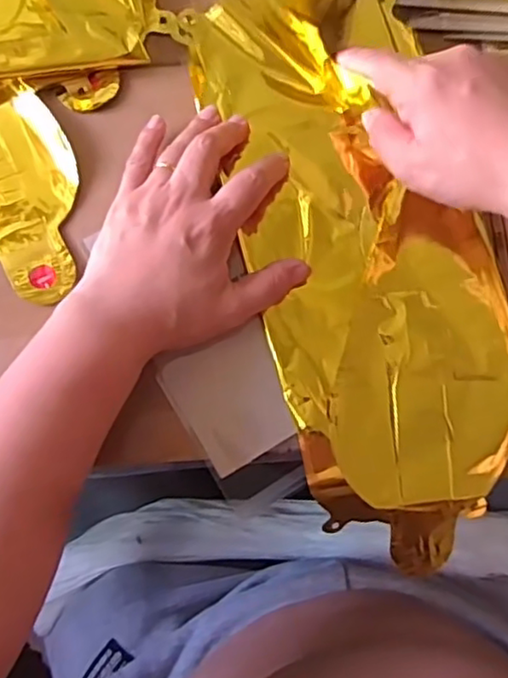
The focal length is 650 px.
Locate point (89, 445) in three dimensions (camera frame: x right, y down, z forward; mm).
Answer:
(-84, 54, 332)

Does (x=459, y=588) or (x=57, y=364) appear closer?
(x=57, y=364)

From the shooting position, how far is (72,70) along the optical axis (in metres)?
0.410

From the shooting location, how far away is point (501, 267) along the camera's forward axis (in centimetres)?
40.1

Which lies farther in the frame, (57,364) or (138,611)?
(138,611)

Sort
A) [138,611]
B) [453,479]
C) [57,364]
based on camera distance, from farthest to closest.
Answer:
[138,611], [453,479], [57,364]

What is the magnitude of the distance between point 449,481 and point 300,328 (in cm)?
12.2

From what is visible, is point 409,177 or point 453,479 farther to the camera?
point 453,479

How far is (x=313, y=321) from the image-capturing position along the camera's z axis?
39.1cm

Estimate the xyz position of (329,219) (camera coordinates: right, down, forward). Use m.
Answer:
(0.046, -0.074, 0.400)

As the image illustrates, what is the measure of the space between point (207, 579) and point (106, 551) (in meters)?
0.085

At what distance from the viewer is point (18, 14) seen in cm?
40.1

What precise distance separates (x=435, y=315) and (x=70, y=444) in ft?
0.712

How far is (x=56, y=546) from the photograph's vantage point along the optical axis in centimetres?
32.0

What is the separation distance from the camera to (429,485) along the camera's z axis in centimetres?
37.8

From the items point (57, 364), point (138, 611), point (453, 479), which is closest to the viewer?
point (57, 364)

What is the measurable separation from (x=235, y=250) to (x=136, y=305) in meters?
0.082

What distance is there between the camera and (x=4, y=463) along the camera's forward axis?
29.8cm

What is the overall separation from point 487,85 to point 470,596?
373 millimetres

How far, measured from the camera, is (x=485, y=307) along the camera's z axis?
0.385 meters

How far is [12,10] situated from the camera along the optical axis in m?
0.401

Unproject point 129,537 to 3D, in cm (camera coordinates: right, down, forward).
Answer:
(-10.1, 16.1, 53.5)

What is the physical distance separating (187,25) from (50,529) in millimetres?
317
